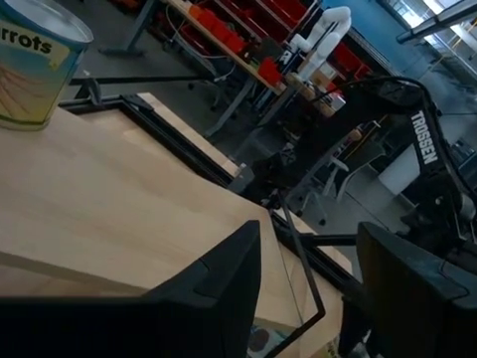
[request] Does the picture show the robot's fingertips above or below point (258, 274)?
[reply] The robot's fingertips appear above point (258, 274) in the picture.
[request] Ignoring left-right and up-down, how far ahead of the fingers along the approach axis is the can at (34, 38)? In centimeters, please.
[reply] 16.9 centimeters or so.
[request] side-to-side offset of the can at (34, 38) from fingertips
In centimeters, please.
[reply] Close to 20.2 centimeters left.
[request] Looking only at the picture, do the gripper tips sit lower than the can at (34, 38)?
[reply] Yes.
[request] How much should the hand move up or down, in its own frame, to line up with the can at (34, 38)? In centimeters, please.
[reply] It's 7.6 centimeters up in the gripper's frame.
